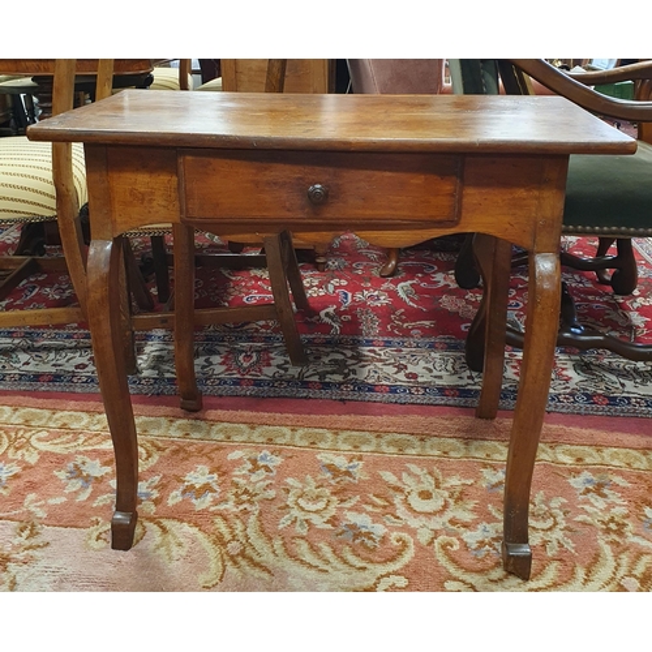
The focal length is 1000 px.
Query: Straight-line distance, the frieze drawer near (320, 187) to the spot at pixel (635, 475)? No need to be exact.
Result: 0.8 metres
Query: please estimate depth for the wooden table leg near (531, 410)
No need to be exact.
Result: 1.4 metres
Query: The spot at pixel (587, 394): more than 1.1 metres from the lens or not?
Result: yes
Query: Is the table top near (340, 125) or the spot at pixel (236, 425) the nearer one?
Result: the table top near (340, 125)
Query: Let me know the depth of the frieze drawer. No need to be exact.
Result: 1.4 metres
Query: Could you tell me how far apart the wooden table leg near (531, 410) and the table top near (340, 125) really are? No need to be exact.
Result: 0.5 metres
Query: What is the depth value of the spot at pixel (17, 373)? No need to be exact.
Result: 2.1 metres
